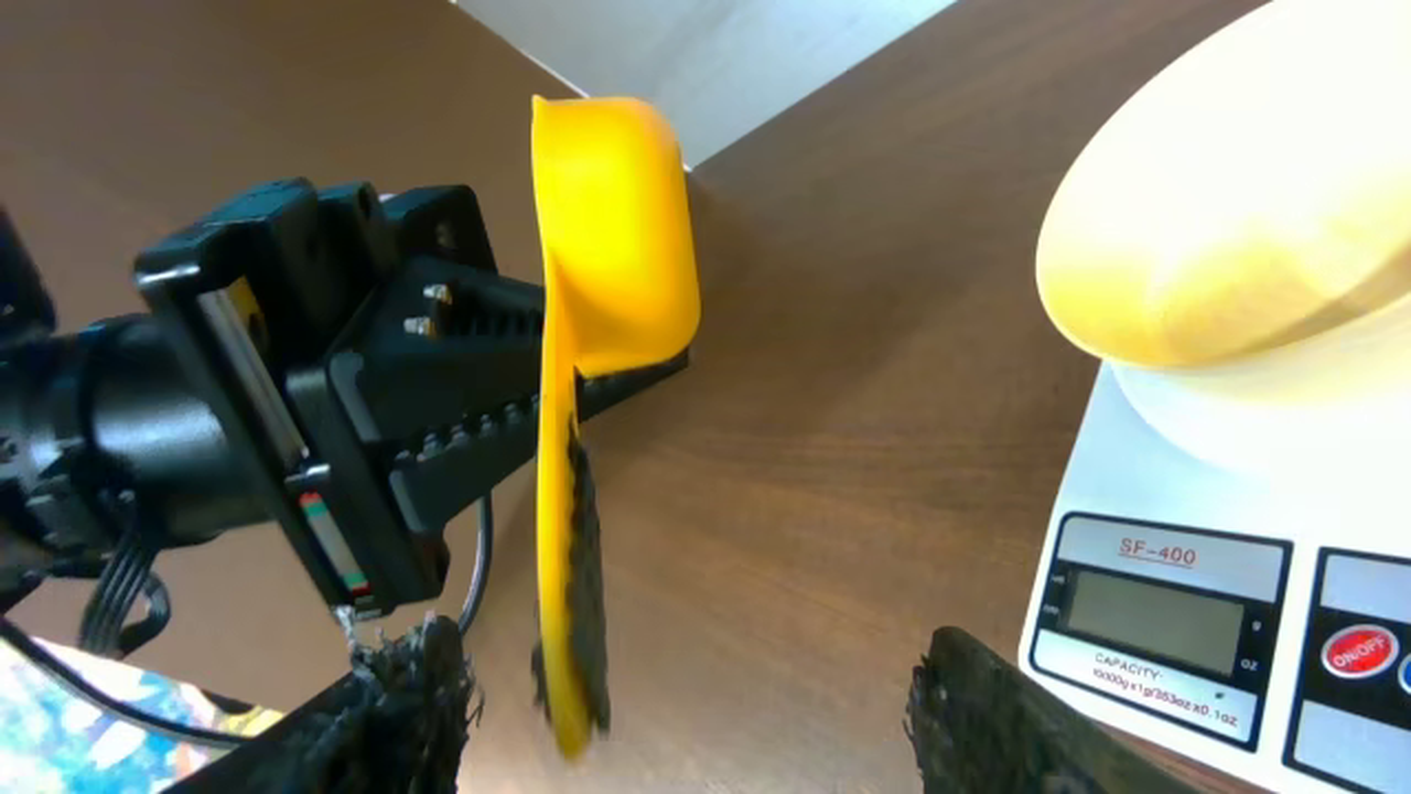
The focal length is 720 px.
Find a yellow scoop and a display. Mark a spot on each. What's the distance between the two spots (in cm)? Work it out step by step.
Yellow scoop: at (609, 179), depth ≈ 13.9 cm
Display: at (1169, 620), depth ≈ 20.9 cm
Difference across the image ≈ 19.0 cm
Depth difference = 20.9 − 13.9 = 7.0 cm
Total distance = √(difference across the image² + depth difference²) = √(19.0² + 7.0²) = 20.2 cm
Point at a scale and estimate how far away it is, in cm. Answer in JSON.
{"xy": [1218, 627], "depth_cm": 19.8}
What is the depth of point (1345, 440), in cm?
18.0
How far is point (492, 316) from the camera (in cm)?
18.8
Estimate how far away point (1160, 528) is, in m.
0.221
